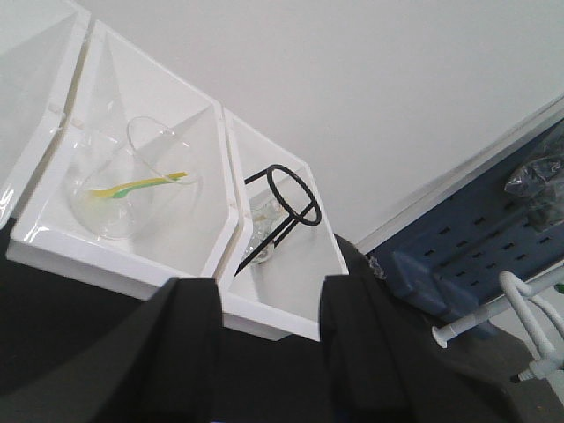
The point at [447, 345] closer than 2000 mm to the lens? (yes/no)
Yes.

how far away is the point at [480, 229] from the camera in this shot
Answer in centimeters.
Measured from the camera, the point at [480, 229] is 83.4 cm away.

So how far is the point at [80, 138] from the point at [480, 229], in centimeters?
In the real scene, the point at [80, 138] and the point at [480, 229] are separated by 76.1 cm, point to point.

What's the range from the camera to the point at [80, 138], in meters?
Measured from the camera, the point at [80, 138] is 0.304 m away.

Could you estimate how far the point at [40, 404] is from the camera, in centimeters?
The point at [40, 404] is at a depth of 6.4 cm.

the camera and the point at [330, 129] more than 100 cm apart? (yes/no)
No.

